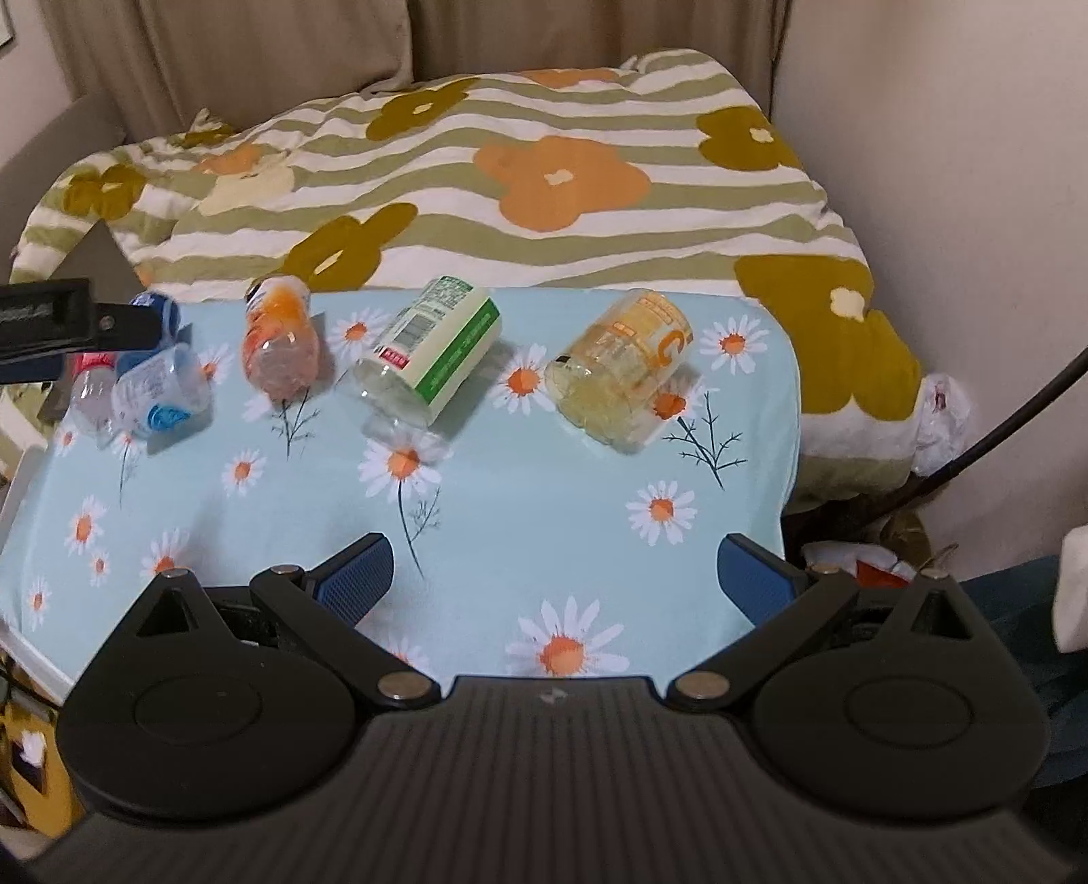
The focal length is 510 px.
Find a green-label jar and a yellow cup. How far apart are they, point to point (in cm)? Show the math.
Green-label jar: at (435, 354), depth ≈ 28.7 cm
Yellow cup: at (623, 370), depth ≈ 27.3 cm
Gap across the image ≈ 10.7 cm
Depth gap = 28.7 − 27.3 = 1.4 cm
Total distance = √(gap across the image² + depth gap²) = √(10.7² + 1.4²) = 10.8 cm
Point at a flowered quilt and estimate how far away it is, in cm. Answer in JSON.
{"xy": [564, 177], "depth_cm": 76.3}
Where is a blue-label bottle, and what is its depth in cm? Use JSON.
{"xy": [159, 387], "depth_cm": 29.6}
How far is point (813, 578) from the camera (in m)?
0.090
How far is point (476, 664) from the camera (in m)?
0.243
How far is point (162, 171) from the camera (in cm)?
91.9
